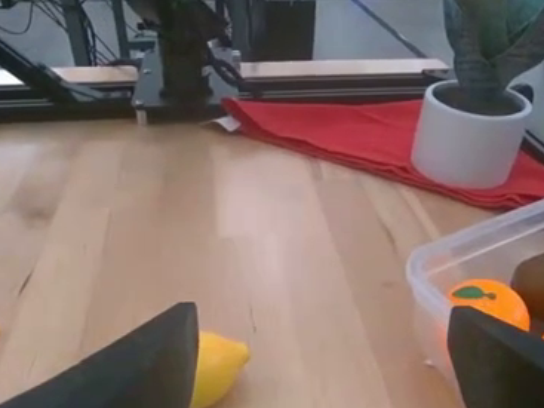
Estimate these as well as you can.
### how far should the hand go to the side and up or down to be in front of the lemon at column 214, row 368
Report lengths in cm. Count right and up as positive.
(-4.6, -9.4)

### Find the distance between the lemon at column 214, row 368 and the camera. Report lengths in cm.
26.3

